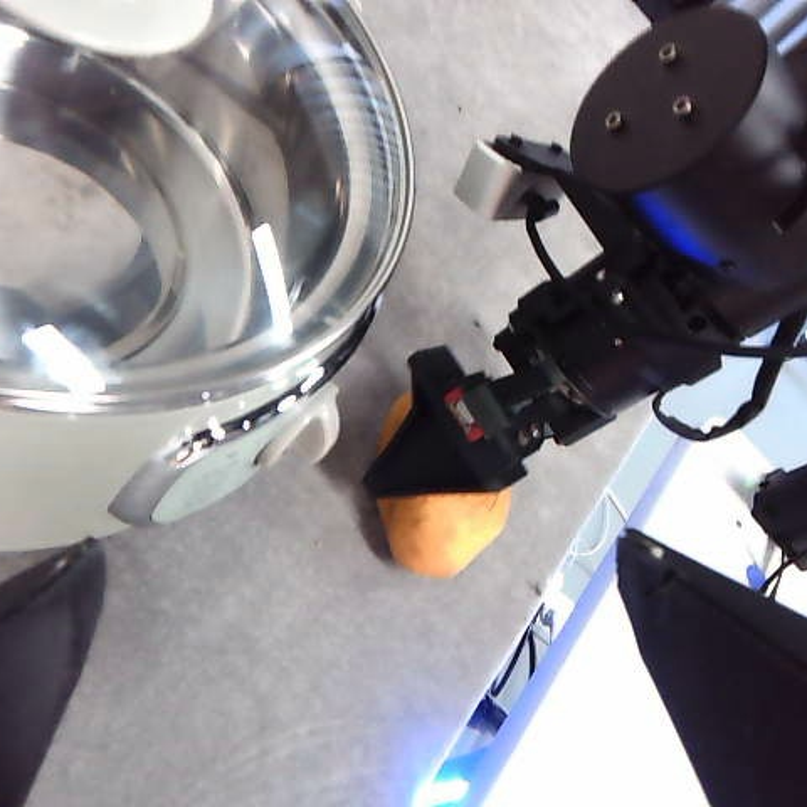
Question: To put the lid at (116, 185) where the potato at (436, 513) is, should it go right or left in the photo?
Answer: Right.

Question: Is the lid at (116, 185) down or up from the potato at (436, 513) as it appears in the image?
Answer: Up.

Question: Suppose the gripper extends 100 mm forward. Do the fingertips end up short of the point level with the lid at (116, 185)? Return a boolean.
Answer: True

